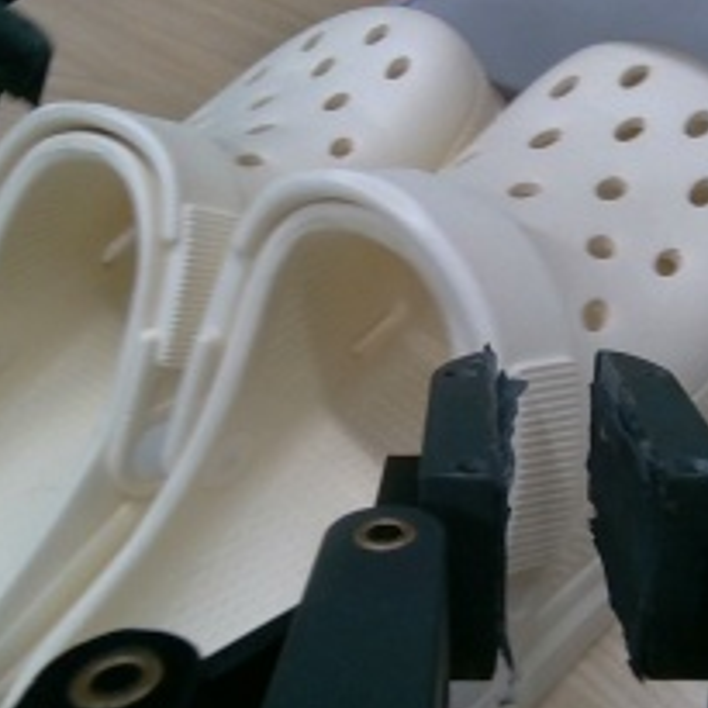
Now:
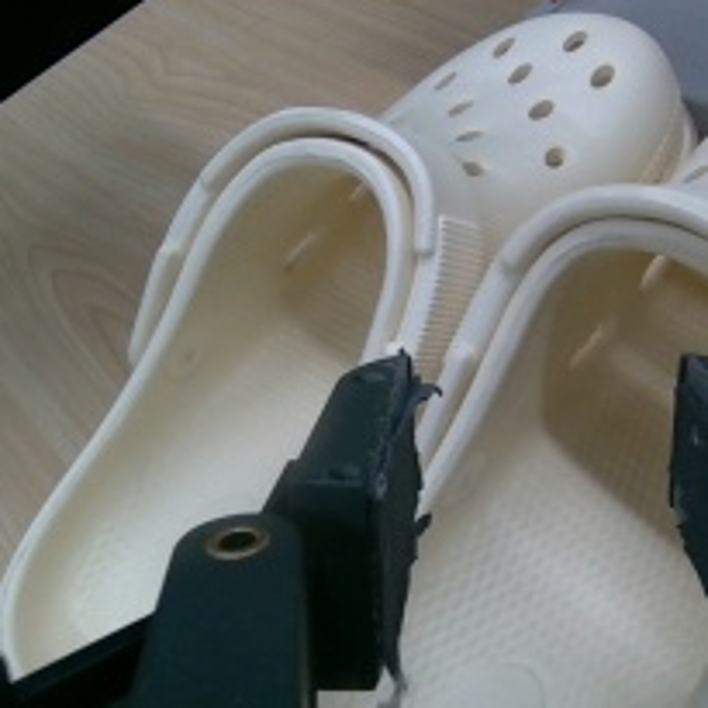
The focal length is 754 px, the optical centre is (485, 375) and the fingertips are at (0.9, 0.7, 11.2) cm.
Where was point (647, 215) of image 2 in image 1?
[344, 198]
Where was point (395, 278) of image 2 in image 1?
[148, 266]
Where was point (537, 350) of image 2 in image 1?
[293, 332]
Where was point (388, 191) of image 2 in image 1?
[138, 182]
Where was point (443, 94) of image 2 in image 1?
[252, 89]
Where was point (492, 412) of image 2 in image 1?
[244, 393]
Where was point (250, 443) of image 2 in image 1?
[62, 435]
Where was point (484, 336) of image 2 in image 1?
[227, 319]
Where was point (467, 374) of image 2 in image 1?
[214, 357]
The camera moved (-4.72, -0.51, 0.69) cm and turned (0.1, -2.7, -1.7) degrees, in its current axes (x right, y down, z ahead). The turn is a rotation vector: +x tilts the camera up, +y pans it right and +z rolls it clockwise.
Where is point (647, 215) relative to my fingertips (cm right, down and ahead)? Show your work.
In image 1: (344, 198)
Lens distortion: small
With the camera's turn undone = (344, 198) rotated by (-0.1, 2.7, 1.7) degrees = (386, 197)
Parallax in x = 386 − 647 = -261 px
Pixels from centre = 386 − 485 = -99 px
Depth = (focal length × move right − pixels from centre × move ahead) / parallax = (754 × (-4.72) − (-99) × 0.69) / (-261) = (-3558.88 − (-68.31)) / (-261) = -3490.57 / (-261) = 13.4 cm
Right of the camera = (x − centre x) × depth / focal length = (647 − 485) × 13.4 / 754 = 2.9 cm
Down from the camera = (y − centre y) × depth / focal length = (215 − 375) × 13.4 / 754 = -2.8 cm
From the fingertips = (right, down, depth) − fingertips = (2.9, -2.8, 13.4) − (0.9, 0.7, 11.2) = (2.0, -3.5, 2.2) cm
Would closing now pinch that exact spot? no
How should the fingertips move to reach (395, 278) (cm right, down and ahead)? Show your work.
In image 1: (148, 266)
Lens distortion: small
With the camera's turn undone = (148, 266) rotated by (-0.1, 2.7, 1.7) degrees = (193, 260)
Parallax in x = 193 − 395 = -202 px
Pixels from centre = 193 − 485 = -292 px
Depth = (focal length × move right − pixels from centre × move ahead) / parallax = (754 × (-4.72) − (-292) × 0.69) / (-202) = (-3558.88 − (-201.48)) / (-202) = -3357.4 / (-202) = 16.6 cm
Right of the camera = (x − centre x) × depth / focal length = (395 − 485) × 16.6 / 754 = -2.0 cm
Down from the camera = (y − centre y) × depth / focal length = (278 − 375) × 16.6 / 754 = -2.1 cm
From the fingertips = (right, down, depth) − fingertips = (-2.0, -2.1, 16.6) − (0.9, 0.7, 11.2) = (-2.9, -2.8, 5.4) cm
Would closing now pinch that exact spot? no
